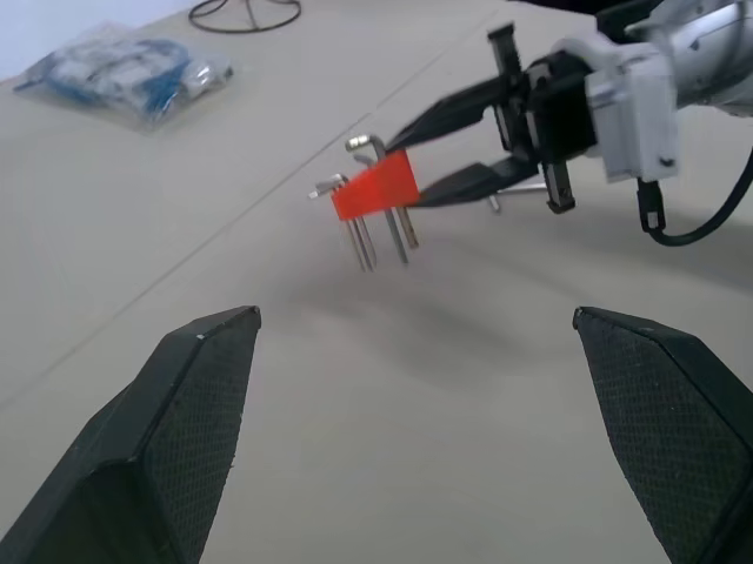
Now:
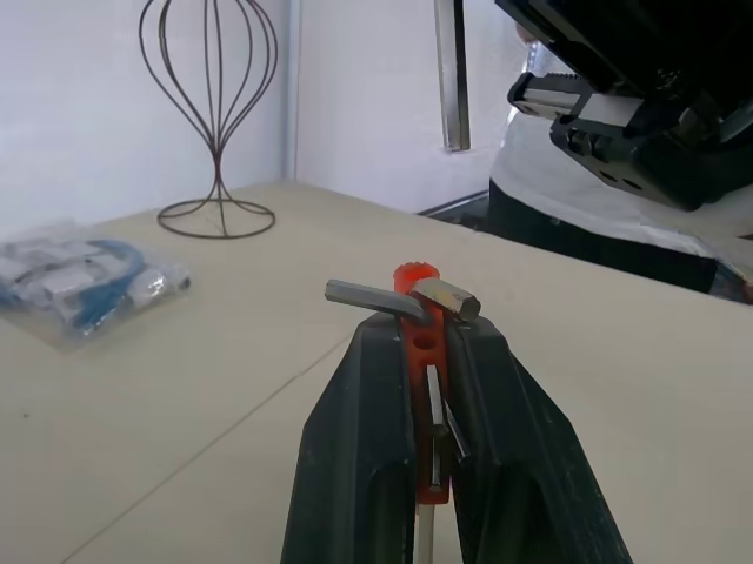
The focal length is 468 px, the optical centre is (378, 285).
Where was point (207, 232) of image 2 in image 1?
[238, 26]
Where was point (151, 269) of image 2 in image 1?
[196, 61]
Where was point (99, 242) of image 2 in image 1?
[145, 41]
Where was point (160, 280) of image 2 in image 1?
[206, 68]
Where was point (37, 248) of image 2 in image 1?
[93, 49]
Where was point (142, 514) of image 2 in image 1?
[233, 229]
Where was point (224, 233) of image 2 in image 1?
[254, 26]
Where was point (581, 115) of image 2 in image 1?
moved
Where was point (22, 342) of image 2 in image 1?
[110, 129]
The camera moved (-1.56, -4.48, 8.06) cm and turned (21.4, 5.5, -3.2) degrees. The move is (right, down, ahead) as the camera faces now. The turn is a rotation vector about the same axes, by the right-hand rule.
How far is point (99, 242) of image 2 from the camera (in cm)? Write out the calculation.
Match in image 1: (145, 41)
Lens distortion: small
Corrected for the turn = (145, 41) rotated by (-21.4, -5.5, 3.2) degrees = (126, 216)
Disparity in x = 126 − 99 = 27 px
Pixels from centre = 126 − 378 = -252 px
Depth = (focal length × move right − pixels from centre × move ahead) ÷ disparity = (468 × (-1.56) − (-252) × 8.06) ÷ 27 = (-730.08 − (-2031.12)) ÷ 27 = 1301.04 ÷ 27 = 48.2 cm
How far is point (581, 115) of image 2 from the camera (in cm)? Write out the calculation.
Match in image 1: it moved, so can't triangulate
Depth by eye ≈ 12.2 cm
